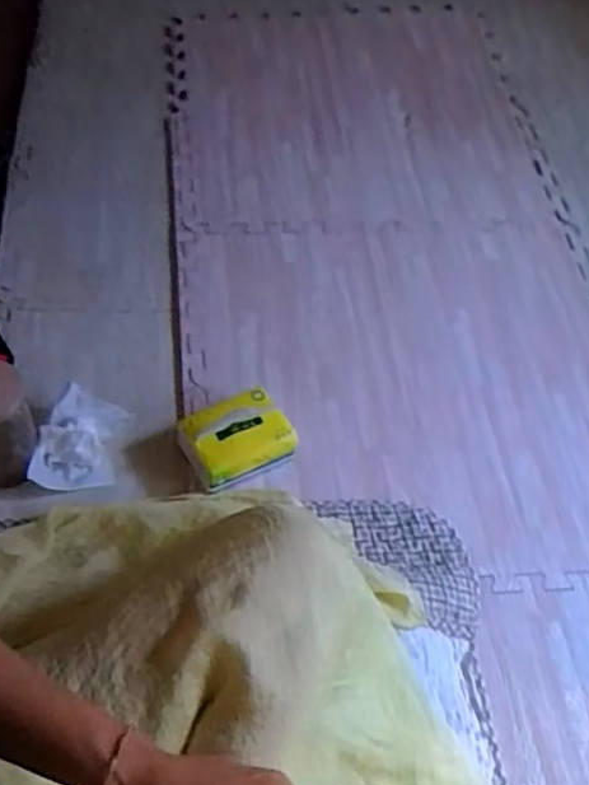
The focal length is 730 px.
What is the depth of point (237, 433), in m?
0.823
